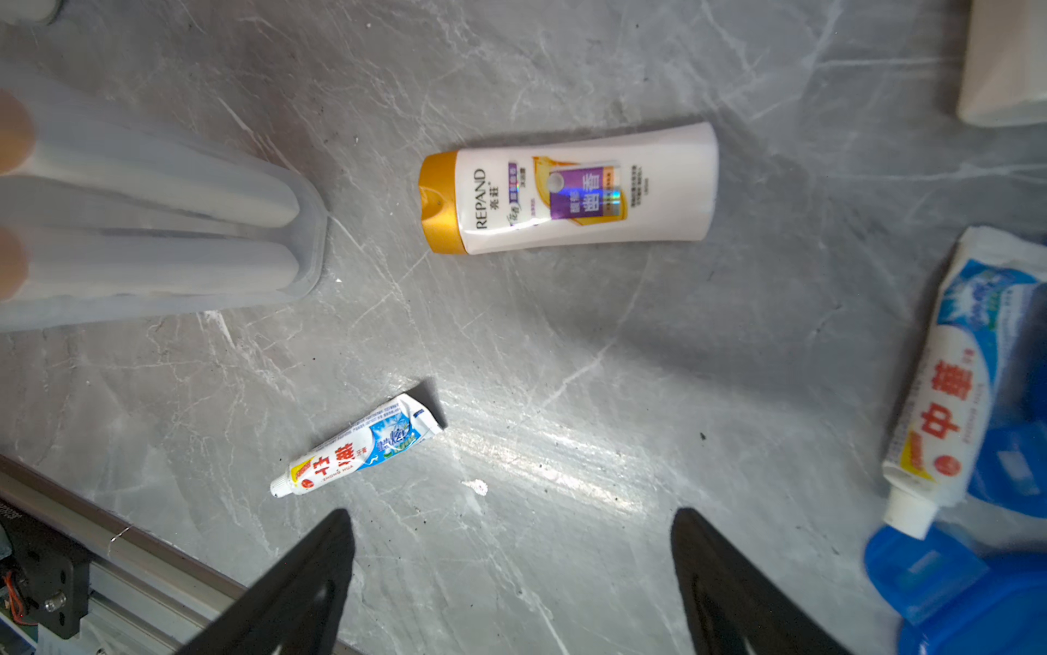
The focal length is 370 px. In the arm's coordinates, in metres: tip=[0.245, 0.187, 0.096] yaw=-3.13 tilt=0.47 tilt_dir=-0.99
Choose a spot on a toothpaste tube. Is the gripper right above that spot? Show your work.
Toothpaste tube: at (401, 424)
Spot straight below the gripper: (561, 417)
Offset right in the image ≈ -0.082 m
Offset up in the image ≈ -0.008 m
Image right, in the arm's axes = (cos(yaw), sin(yaw)) = (cos(-3.13), sin(-3.13)) = (-1.000, -0.012)
Image up, in the arm's axes = (-sin(yaw), cos(yaw)) = (0.012, -1.000)
Move = offset right × image right + offset up × image up = -0.082 × (-1.000, -0.012) + (-0.008) × (0.012, -1.000) = (0.082, 0.009) m
New position = tip + move = (0.245, 0.187) + (0.082, 0.009) = (0.327, 0.196) m
Distance to move = √(0.082² + 0.009²) = 0.082 m
Lined up (within 0.02 m)? 0.082 ≥ 0.02, so no
